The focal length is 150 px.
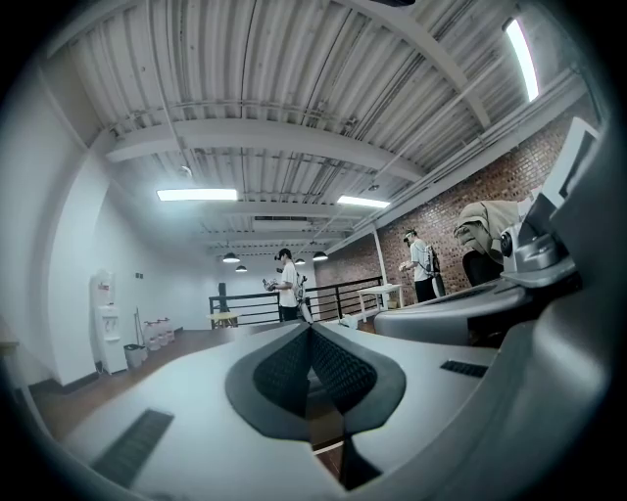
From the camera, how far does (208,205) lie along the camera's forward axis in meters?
2.790

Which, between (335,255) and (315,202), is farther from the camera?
(335,255)

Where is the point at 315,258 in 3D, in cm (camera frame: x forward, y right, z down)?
(505.8, 18.9, 37.7)

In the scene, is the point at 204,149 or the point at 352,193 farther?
the point at 352,193

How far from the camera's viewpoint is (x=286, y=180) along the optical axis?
2.704 metres

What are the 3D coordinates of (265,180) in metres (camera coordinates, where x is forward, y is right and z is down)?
(2.602, -0.841, -1.281)

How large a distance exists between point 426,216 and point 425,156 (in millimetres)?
1358

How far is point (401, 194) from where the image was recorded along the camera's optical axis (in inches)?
115.39

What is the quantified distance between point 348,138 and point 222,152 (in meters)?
1.849

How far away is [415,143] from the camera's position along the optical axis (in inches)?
75.86

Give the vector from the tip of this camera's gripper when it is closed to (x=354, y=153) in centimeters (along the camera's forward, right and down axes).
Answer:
(167.2, 59.1, -135.6)

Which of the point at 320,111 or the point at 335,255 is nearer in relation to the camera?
the point at 320,111

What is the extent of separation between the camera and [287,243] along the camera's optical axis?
19.132ft

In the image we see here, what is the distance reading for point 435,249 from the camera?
272.4 centimetres

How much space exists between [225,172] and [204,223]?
2.286 metres

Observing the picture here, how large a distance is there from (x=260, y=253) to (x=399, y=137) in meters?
5.461

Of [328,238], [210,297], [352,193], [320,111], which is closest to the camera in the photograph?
[320,111]

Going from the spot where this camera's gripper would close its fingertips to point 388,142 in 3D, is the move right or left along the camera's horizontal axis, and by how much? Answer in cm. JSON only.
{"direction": "right", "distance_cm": 127.2}

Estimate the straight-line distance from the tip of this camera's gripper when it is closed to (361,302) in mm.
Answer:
3544

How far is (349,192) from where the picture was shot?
335.2cm

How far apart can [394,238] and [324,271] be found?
364.3 cm

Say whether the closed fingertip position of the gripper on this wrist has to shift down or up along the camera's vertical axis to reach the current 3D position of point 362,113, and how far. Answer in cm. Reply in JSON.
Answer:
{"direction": "up", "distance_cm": 181.8}

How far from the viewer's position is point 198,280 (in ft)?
13.534

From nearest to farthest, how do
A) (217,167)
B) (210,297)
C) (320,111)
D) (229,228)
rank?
1. (320,111)
2. (217,167)
3. (210,297)
4. (229,228)

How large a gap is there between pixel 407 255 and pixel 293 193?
3.209 meters

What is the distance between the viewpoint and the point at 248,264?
17.737 ft

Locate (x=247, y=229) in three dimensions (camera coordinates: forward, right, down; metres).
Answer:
(4.634, -2.073, -0.609)
